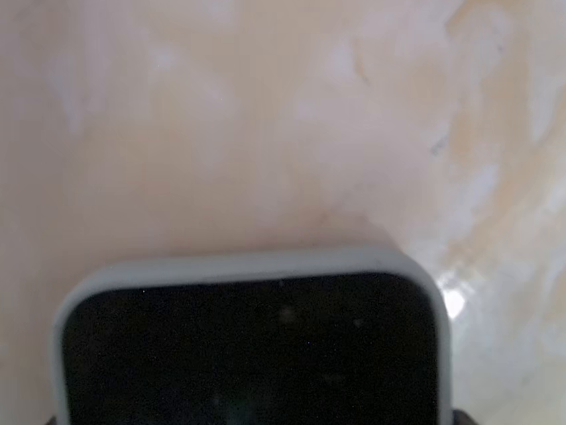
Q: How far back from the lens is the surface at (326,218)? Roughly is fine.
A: 4 inches
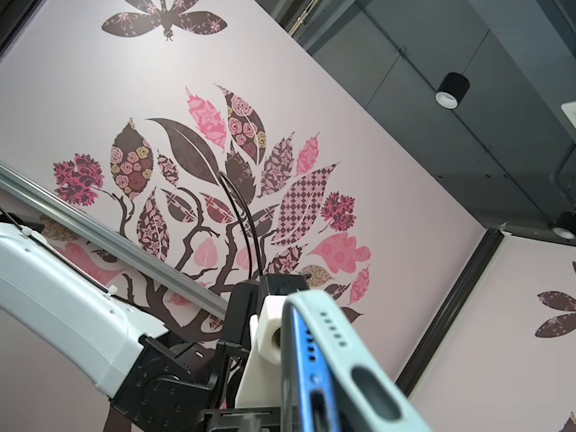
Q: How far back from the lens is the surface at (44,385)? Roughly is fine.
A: 25 inches
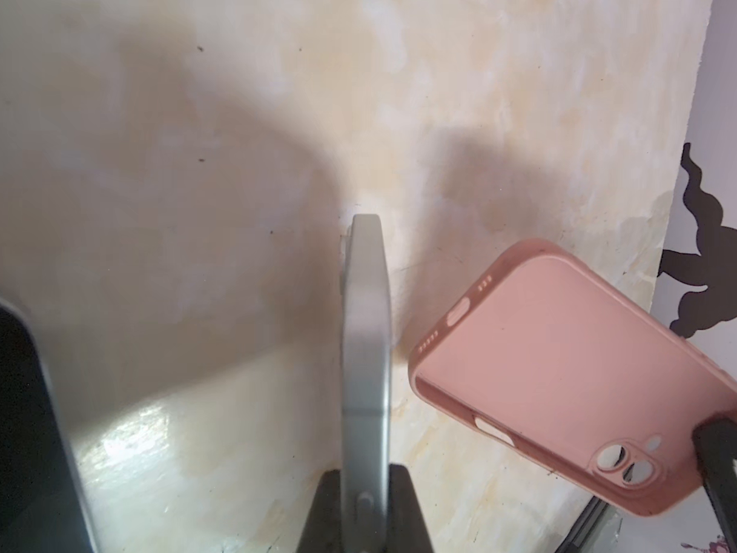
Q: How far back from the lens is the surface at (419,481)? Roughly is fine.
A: 8 inches
